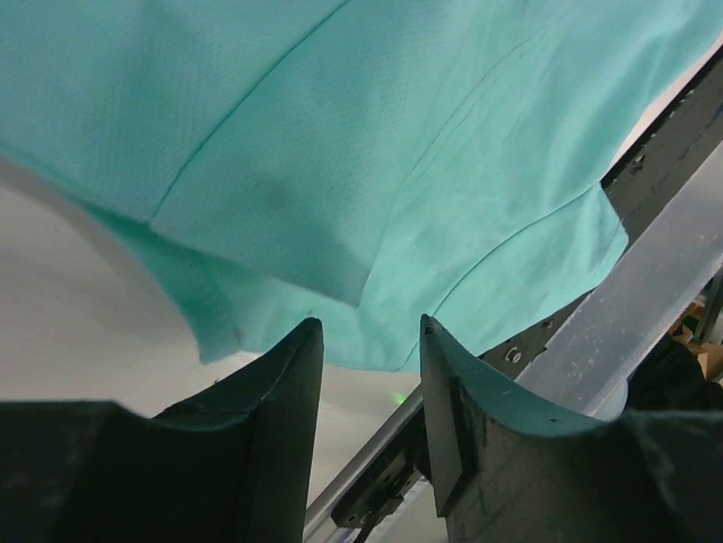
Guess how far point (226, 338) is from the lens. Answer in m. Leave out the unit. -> 0.161
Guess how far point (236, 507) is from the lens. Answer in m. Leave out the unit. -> 0.064
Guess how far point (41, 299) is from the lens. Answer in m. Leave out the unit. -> 0.128
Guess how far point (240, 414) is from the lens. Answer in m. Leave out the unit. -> 0.071
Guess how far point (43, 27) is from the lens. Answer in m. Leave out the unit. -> 0.099
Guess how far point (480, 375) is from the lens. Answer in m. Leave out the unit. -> 0.095
